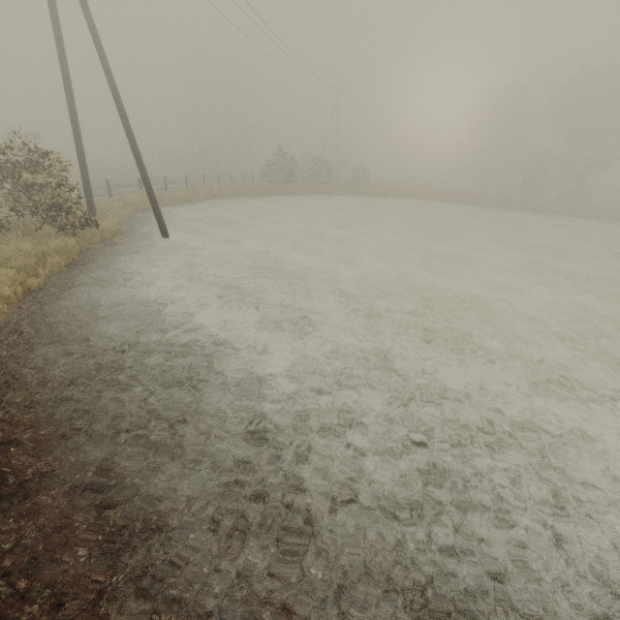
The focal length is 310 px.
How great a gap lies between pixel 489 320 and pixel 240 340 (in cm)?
646

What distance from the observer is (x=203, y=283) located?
8.62 metres

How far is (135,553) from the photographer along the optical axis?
2752mm

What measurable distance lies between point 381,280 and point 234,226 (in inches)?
345

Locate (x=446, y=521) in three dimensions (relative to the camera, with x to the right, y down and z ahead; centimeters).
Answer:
(144, 224, 328)

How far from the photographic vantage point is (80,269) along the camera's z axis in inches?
339

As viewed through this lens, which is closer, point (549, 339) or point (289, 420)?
point (289, 420)

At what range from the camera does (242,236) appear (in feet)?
45.3

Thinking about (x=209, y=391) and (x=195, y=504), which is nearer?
(x=195, y=504)

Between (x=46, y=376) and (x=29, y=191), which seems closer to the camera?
(x=46, y=376)

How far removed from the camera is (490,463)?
4.02 m

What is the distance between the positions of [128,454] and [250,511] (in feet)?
5.34

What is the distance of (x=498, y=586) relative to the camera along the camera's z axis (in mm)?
2795

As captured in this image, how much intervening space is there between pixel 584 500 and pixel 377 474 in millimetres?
2474

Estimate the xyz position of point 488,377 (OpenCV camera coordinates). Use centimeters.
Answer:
(335, 126, 581)

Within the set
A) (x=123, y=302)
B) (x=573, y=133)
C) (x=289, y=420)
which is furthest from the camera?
(x=573, y=133)

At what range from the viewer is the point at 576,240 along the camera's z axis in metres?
19.3

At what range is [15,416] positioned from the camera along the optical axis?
13.0 feet

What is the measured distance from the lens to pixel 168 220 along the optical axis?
15.3m

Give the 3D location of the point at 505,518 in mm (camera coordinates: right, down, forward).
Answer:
(2126, 2274, 3377)

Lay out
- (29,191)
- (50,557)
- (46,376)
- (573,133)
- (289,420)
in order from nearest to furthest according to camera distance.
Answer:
(50,557)
(289,420)
(46,376)
(29,191)
(573,133)
